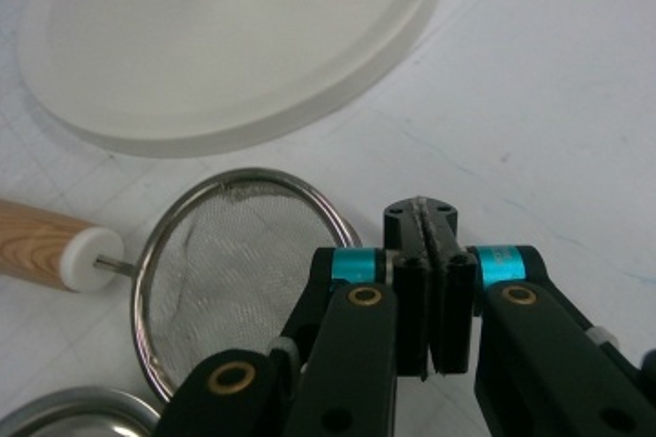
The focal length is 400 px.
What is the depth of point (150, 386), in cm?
11.5
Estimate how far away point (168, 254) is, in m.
0.13
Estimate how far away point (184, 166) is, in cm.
15.0
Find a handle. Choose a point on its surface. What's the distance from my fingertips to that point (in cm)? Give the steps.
Where the fingertips would meet: pixel (406, 247), depth ≈ 11.2 cm
Handle: pixel (46, 244), depth ≈ 12.2 cm
Ahead = object depth − fingertip depth = 12.2 − 11.2 = 1.0 cm
Right of the fingertips ≈ -11.1 cm
Down from the fingertips ≈ 0.0 cm
Total distance = √(ahead² + right² + down²) = √(1.0² + (-11.1)² + 0.0²) = 11.1 cm
